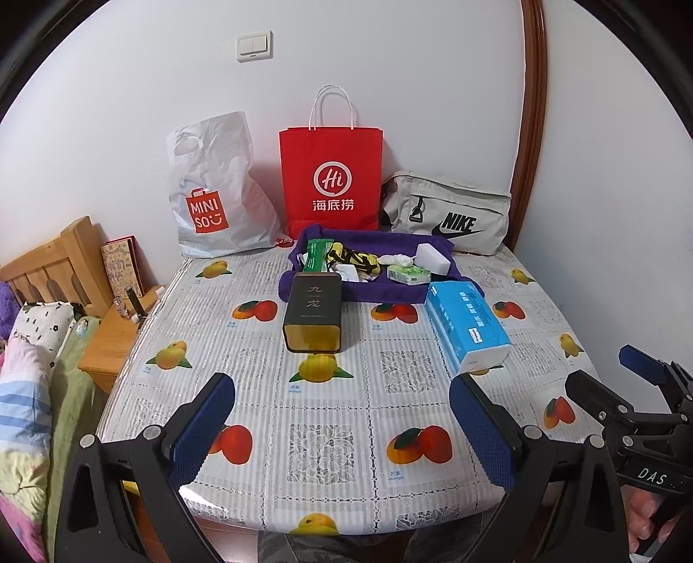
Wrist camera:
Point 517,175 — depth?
65.9 cm
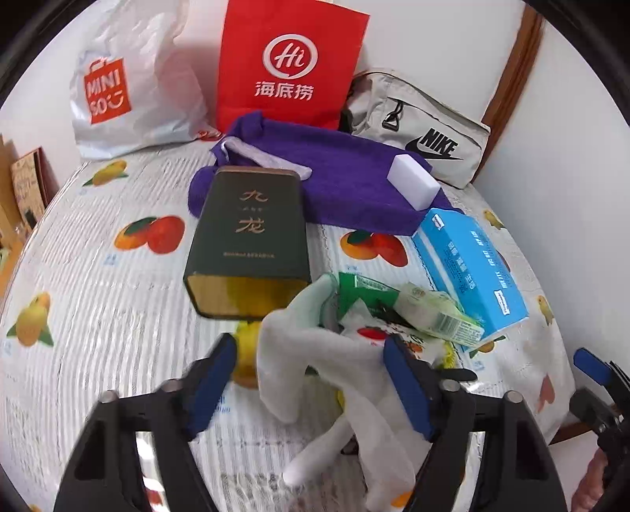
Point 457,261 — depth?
21.7 cm
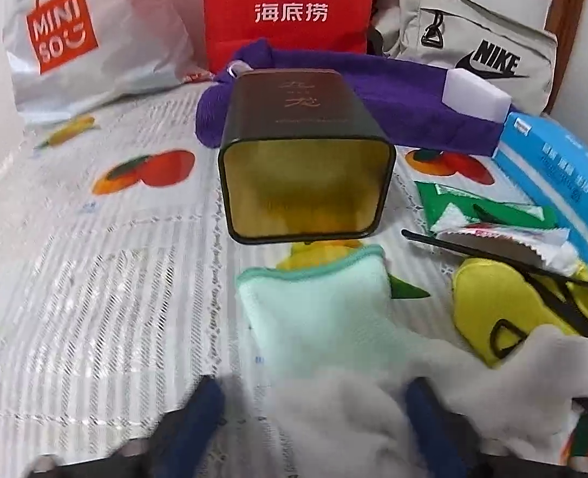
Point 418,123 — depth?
25.9 cm
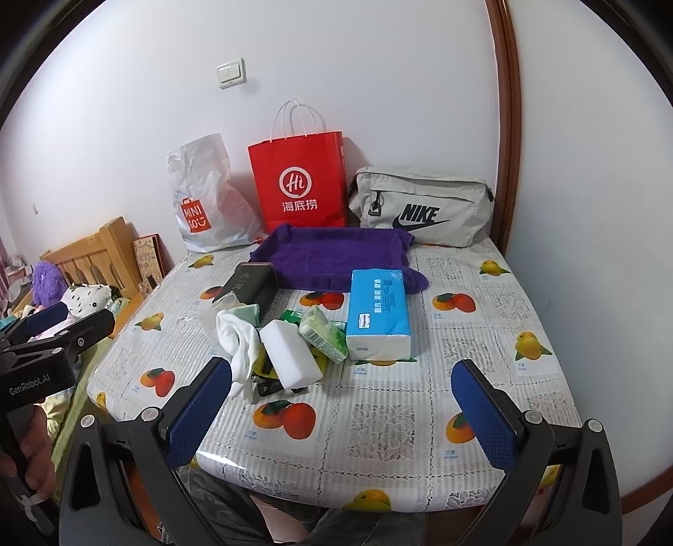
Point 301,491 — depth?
22.1 cm
